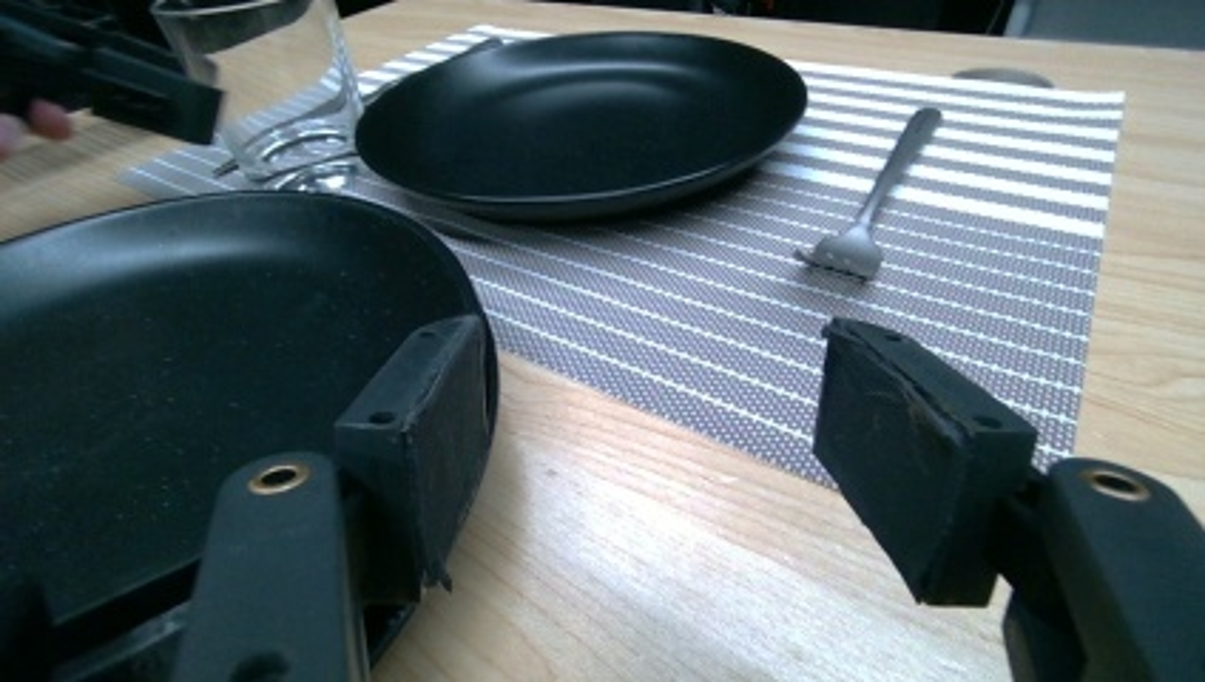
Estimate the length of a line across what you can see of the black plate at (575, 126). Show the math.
Actual size ≈ 19.4 cm
Edges: (359, 126), (791, 126)
Apparent size = 791 - 359 = 432 px
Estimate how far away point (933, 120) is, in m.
0.297
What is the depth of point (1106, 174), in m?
0.254
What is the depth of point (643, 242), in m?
0.243
